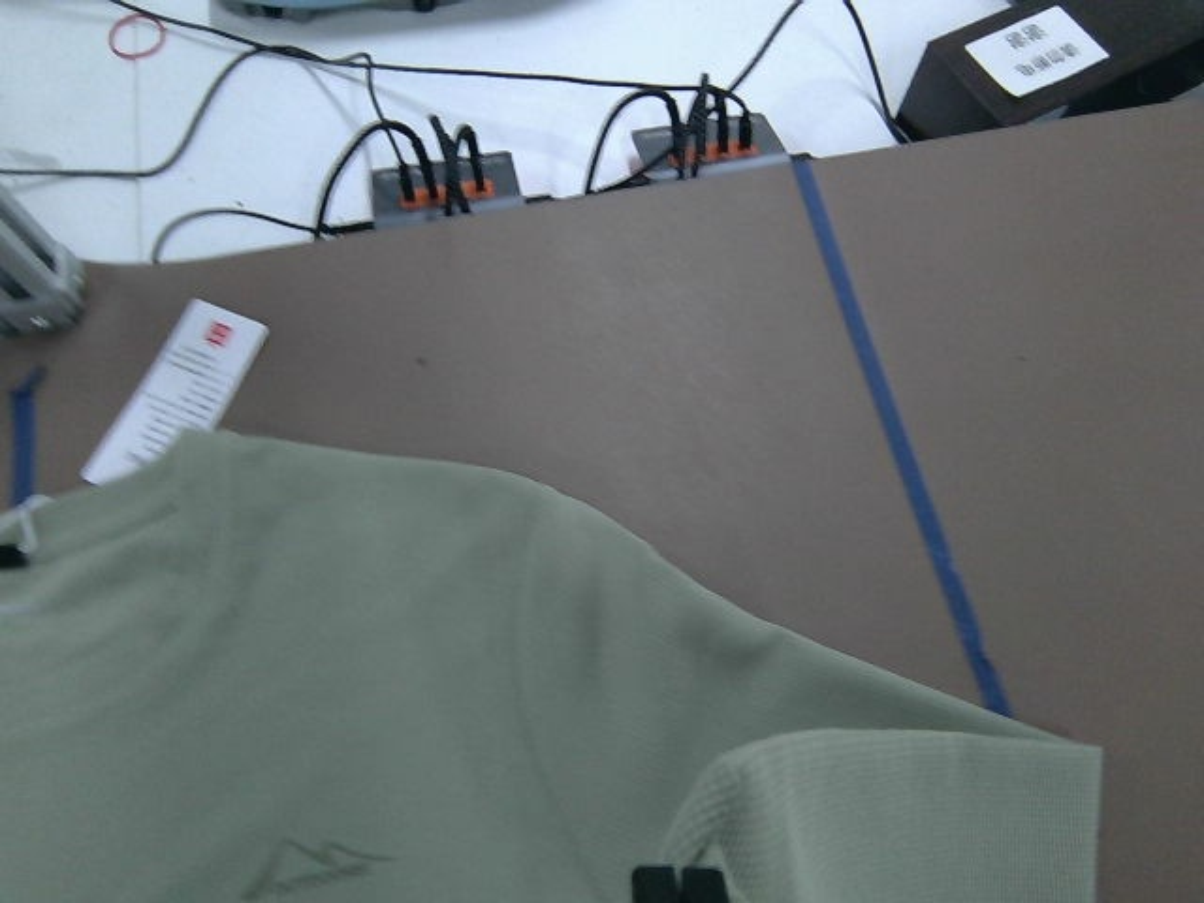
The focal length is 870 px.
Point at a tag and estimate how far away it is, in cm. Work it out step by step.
Pixel: (190, 384)
Endpoints: (135, 469), (234, 315)
Size in pixels = √((234 - 135)² + (469 - 315)²) = 183 px
Actual size ≈ 8.6 cm
Depth = focal length · actual size / size in pixels = 870 · 8.6 / 183 = 40.9 cm
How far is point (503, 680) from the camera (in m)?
0.36
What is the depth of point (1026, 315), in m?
0.44
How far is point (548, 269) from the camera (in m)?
0.44
